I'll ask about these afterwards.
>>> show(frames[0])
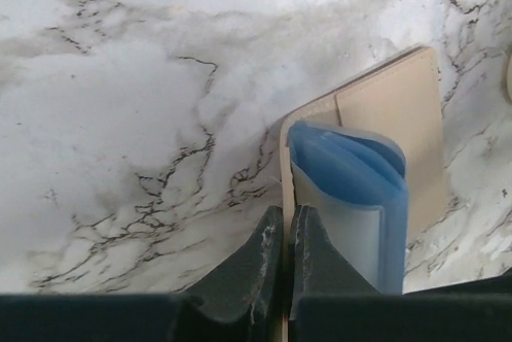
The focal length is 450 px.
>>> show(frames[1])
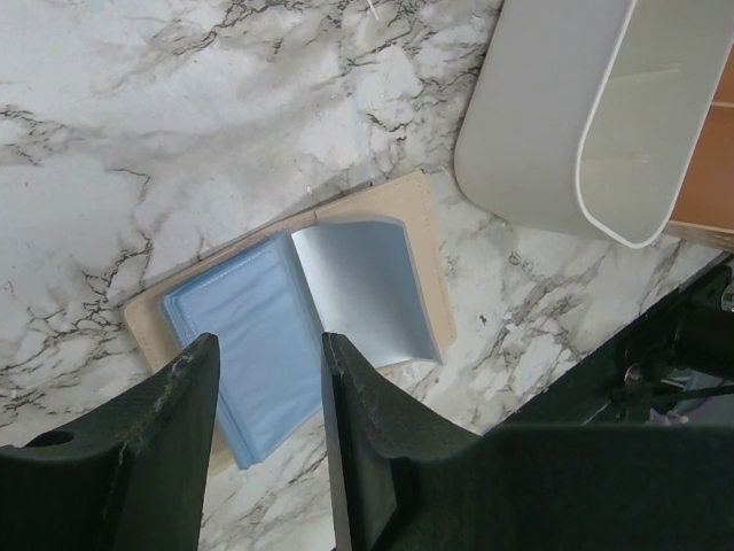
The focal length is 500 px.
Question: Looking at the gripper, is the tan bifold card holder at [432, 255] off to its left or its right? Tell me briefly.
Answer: The tan bifold card holder at [432, 255]? right.

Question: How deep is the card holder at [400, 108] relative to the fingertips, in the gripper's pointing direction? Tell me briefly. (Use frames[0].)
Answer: 7.5 cm from the fingertips.

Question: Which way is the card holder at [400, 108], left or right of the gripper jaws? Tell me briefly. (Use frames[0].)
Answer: That's right.

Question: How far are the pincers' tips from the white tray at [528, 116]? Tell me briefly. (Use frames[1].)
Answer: Close to 18.7 cm.

